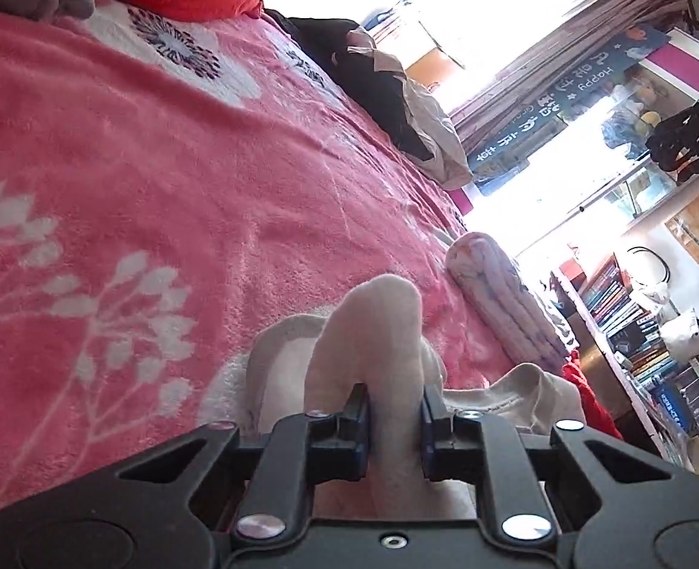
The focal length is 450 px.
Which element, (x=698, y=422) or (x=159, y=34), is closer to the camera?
(x=159, y=34)

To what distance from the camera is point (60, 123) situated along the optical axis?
0.17m

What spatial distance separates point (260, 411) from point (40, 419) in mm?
88

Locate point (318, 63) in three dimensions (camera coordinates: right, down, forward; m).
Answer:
(-0.081, -0.510, 0.955)

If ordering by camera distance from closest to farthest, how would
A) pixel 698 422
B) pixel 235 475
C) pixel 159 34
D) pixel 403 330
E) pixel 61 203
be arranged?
pixel 235 475
pixel 403 330
pixel 61 203
pixel 159 34
pixel 698 422

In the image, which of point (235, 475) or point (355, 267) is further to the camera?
point (355, 267)

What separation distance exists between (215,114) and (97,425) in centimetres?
25.2

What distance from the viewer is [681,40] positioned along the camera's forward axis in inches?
64.50

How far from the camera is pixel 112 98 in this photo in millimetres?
217

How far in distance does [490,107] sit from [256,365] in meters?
2.33

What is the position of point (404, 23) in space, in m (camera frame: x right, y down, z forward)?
(0.373, -1.984, 3.008)

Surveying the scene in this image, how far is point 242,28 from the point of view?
0.57 metres

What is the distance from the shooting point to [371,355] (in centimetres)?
13.3

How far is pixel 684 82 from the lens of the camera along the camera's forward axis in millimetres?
1547

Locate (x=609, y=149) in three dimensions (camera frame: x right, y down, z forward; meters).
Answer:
(1.194, -0.639, 1.776)

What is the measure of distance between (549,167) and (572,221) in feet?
1.16

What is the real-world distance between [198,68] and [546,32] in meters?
2.25

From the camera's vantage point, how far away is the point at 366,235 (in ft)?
1.36

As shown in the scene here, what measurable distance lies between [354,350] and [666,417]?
5.320ft

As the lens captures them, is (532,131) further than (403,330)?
Yes

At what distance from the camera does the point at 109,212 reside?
0.577ft

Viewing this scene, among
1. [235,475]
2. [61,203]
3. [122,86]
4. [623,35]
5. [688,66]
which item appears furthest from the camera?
[623,35]

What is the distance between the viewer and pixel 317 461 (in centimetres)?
9.8
